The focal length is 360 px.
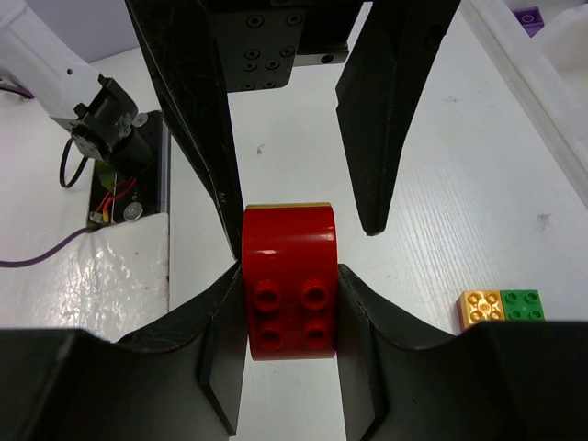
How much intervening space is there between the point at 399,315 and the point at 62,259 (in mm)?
547

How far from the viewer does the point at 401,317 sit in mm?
88

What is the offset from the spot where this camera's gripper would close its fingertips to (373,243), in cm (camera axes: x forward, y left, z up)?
(26.7, -9.5, -0.8)

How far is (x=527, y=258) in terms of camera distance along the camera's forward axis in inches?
14.64

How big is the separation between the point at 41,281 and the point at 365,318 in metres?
0.554

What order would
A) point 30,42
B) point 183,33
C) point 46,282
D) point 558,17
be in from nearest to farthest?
point 183,33 < point 30,42 < point 558,17 < point 46,282

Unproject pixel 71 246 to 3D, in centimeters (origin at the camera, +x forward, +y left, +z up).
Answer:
(51.5, 31.5, -4.0)

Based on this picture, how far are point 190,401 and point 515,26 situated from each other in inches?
22.43

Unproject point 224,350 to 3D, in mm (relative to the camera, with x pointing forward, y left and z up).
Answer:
(95, 17, -35)

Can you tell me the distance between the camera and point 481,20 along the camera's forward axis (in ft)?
1.700

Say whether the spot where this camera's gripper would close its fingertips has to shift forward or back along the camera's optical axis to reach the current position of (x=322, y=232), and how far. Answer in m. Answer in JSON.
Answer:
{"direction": "back", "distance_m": 0.023}

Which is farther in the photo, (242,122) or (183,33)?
(242,122)

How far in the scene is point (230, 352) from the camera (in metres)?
0.103

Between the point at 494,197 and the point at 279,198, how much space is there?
0.255 m

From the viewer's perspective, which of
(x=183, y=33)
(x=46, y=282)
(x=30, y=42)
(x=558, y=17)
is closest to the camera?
(x=183, y=33)

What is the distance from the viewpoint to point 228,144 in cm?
12.1

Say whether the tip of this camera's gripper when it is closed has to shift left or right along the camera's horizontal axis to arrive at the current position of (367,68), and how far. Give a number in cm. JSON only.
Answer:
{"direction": "right", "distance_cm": 3.0}

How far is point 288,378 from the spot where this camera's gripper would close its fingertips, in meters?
0.264

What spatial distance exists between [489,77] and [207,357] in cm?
54.7

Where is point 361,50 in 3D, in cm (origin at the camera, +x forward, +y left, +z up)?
(14.2, -2.8, 6.6)

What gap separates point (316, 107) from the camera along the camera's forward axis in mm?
531

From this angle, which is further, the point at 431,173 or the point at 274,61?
the point at 431,173

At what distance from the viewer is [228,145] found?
121 mm

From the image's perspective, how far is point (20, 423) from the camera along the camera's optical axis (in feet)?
0.100

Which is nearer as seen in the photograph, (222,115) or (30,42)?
(222,115)

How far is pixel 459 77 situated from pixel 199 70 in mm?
493

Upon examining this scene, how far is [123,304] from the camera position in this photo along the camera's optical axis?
1.485ft
